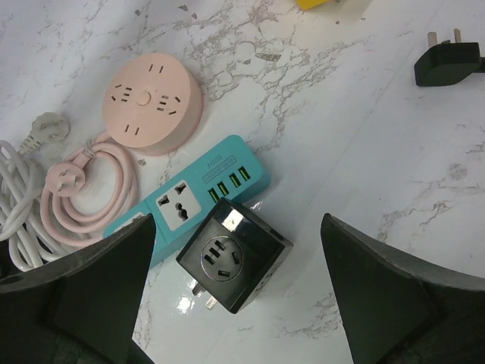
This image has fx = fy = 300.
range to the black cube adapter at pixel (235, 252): 20.4 centimetres
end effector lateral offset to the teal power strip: left by 0.7 centimetres
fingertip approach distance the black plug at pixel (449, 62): 12.0 centimetres
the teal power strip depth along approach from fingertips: 8.6 centimetres
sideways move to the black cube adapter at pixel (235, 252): left by 0.2 centimetres
